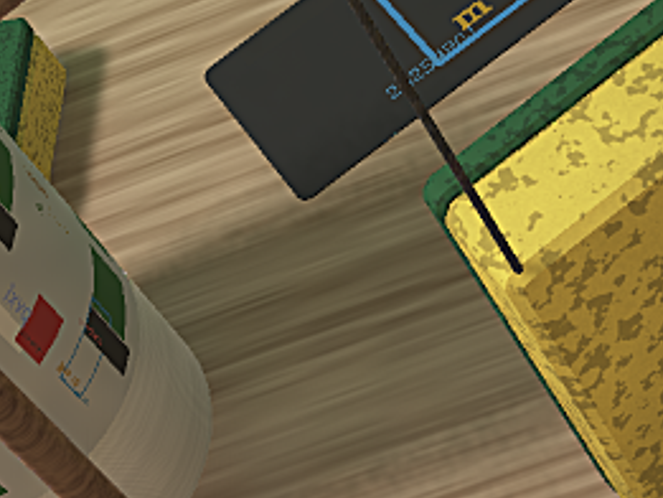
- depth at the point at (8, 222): 517 mm.
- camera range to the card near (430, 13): 637 mm.
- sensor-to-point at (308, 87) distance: 639 mm.
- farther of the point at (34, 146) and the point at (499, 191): The point at (34, 146).
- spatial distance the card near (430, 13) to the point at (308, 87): 35 mm.
